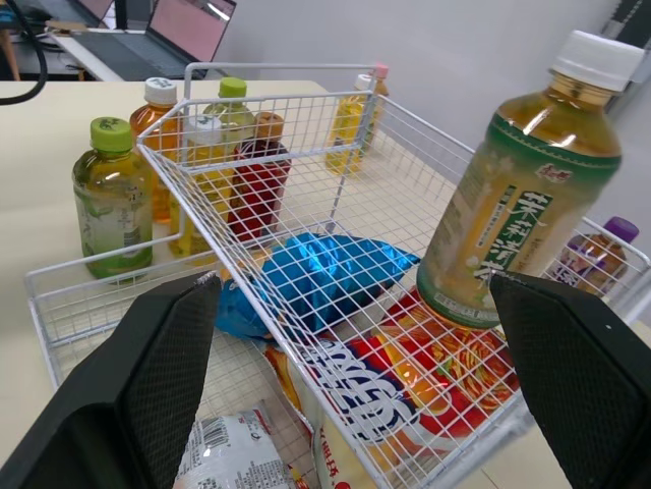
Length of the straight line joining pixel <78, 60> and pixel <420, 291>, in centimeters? It's about 117.8 cm.
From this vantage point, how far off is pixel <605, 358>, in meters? The depth is 0.063 m.
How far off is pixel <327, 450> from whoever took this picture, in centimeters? Roughly 25.4 cm from the viewpoint.
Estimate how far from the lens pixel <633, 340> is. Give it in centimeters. That's 6.5 cm.
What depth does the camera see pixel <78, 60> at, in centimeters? Close to 102.8 cm.
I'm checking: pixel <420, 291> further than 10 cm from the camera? yep
